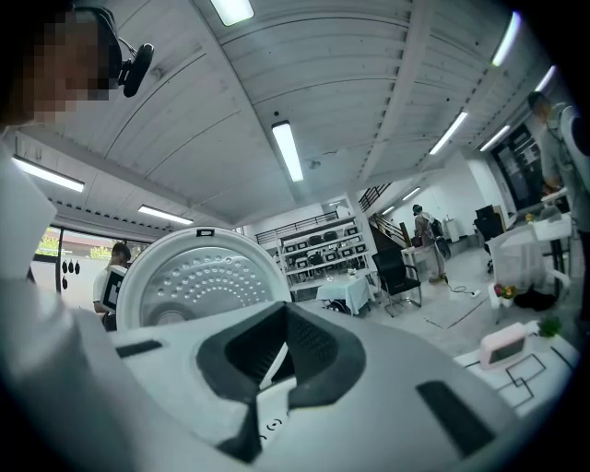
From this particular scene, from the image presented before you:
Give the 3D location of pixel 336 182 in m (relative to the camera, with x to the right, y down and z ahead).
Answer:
(1.229, -1.340, 3.316)

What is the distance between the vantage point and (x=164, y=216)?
7.077ft

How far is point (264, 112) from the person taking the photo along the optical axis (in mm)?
1290

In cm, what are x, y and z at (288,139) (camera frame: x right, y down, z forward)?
(0.5, -108.2, 138.9)

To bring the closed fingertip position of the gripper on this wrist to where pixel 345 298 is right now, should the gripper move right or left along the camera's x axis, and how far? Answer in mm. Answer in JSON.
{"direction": "right", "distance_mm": 847}

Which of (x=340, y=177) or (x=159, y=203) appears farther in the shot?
(x=340, y=177)

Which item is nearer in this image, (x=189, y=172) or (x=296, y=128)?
(x=296, y=128)

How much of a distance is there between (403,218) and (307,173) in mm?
4104

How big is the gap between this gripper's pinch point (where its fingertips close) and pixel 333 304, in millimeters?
2300

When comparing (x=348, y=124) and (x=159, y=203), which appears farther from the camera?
(x=159, y=203)

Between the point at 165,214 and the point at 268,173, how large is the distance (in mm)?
2113

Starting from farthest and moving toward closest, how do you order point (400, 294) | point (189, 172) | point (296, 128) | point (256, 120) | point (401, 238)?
point (401, 238) → point (400, 294) → point (189, 172) → point (296, 128) → point (256, 120)

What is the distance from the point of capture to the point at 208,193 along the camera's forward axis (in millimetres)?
2450

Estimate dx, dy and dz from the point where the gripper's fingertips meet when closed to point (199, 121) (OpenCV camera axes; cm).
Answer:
(-96.4, -131.8, 101.7)

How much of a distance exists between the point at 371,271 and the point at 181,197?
4066 mm

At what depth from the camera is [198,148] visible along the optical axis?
58.01 inches

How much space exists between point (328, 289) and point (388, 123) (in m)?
2.816

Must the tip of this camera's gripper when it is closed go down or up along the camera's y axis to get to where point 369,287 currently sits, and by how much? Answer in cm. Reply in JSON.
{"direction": "down", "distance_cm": 83.0}

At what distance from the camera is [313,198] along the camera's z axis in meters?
3.542

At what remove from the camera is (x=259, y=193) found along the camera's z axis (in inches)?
116.59

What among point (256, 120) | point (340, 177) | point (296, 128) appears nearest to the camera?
point (256, 120)

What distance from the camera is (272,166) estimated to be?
88.37 inches

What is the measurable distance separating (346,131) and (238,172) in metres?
1.864

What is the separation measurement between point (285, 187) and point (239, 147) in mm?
1475

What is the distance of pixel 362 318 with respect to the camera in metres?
1.890

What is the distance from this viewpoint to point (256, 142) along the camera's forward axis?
1.679 m

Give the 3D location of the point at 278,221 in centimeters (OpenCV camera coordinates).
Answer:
(-30.6, -48.0, 478.0)
